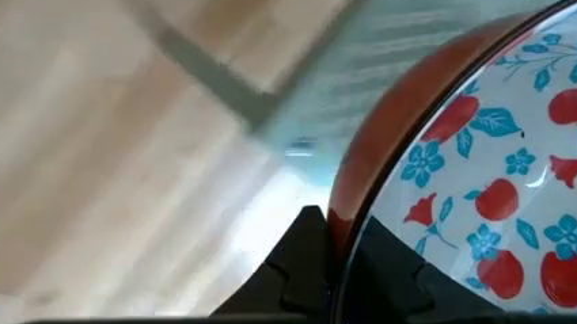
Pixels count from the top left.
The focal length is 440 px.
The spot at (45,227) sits 30 centimeters from the camera.
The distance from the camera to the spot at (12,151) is 26 centimeters.
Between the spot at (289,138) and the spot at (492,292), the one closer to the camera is the spot at (492,292).
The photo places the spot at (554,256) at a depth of 14 centimeters.
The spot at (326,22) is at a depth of 34 centimeters.
